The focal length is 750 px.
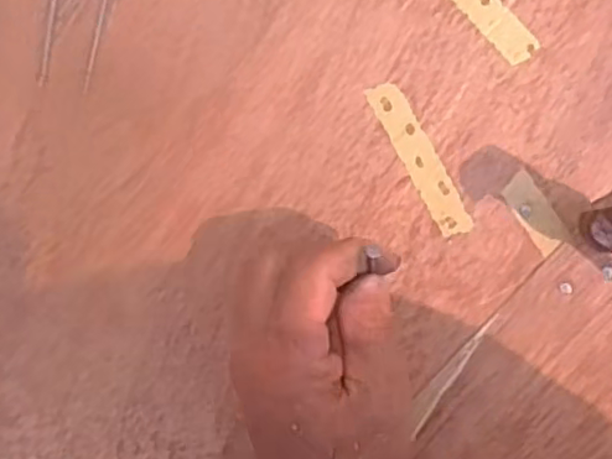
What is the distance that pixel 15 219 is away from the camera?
38.8 centimetres

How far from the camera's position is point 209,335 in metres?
0.380

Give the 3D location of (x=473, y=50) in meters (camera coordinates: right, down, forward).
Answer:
(0.080, -0.085, 0.362)

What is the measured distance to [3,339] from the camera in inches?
15.32

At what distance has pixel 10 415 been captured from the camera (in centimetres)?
39.1

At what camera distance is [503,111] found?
361 mm

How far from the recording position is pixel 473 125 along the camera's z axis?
36.3cm

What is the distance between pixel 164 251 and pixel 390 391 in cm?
14.2

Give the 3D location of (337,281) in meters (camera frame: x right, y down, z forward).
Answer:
(0.013, 0.021, 0.303)

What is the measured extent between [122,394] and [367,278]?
157 millimetres

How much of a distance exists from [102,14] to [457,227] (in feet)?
0.678

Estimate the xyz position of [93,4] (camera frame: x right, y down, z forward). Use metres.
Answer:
(-0.107, -0.113, 0.379)

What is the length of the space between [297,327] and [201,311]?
0.344 feet

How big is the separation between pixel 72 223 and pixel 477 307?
0.686ft

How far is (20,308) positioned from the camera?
0.389 meters

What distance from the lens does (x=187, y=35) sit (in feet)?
1.230

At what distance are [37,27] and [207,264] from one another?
0.148 metres

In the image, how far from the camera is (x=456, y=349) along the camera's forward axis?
36.3cm
